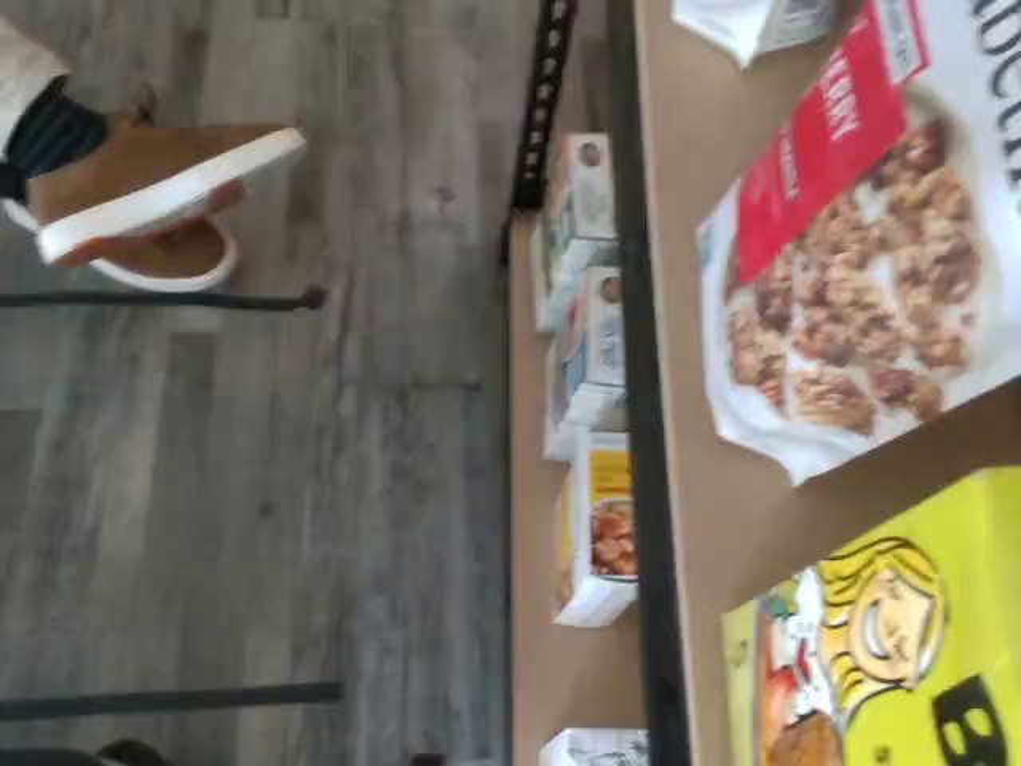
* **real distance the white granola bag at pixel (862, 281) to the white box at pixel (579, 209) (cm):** 65.4
